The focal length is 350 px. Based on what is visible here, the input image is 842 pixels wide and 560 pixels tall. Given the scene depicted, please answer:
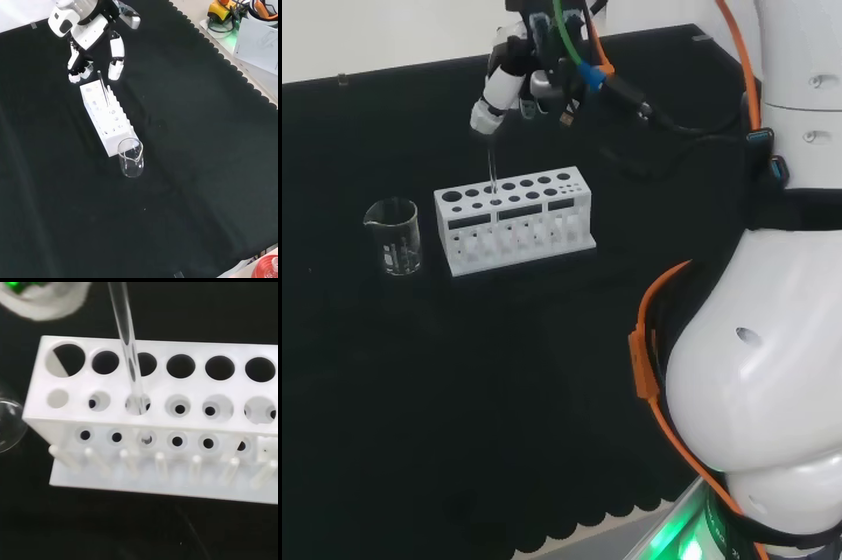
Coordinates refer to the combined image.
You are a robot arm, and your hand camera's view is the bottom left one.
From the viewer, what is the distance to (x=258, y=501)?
0.30 metres

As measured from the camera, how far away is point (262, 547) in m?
0.29

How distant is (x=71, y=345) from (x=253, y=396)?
14.4 cm

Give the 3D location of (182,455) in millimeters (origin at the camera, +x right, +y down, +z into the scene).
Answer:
(39, 31, 317)

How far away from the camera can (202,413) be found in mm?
243

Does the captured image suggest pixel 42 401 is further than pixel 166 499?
No

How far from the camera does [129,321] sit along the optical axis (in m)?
0.19

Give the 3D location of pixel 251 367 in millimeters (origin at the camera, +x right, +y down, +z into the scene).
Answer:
(111, -53, 346)

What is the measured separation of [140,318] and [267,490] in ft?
0.72

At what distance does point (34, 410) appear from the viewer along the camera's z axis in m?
0.26

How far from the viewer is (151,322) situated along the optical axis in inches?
14.97

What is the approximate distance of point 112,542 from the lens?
0.30 meters

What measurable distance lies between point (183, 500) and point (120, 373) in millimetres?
126

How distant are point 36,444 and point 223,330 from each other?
8.68 inches

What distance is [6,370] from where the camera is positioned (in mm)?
377

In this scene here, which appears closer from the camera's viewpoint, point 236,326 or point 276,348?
point 276,348

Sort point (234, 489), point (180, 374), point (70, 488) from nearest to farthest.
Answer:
point (234, 489) → point (70, 488) → point (180, 374)

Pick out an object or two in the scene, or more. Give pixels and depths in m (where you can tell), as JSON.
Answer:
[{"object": "white test tube rack", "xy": [156, 434], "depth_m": 0.327}, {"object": "clear glass rod", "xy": [127, 339]}]
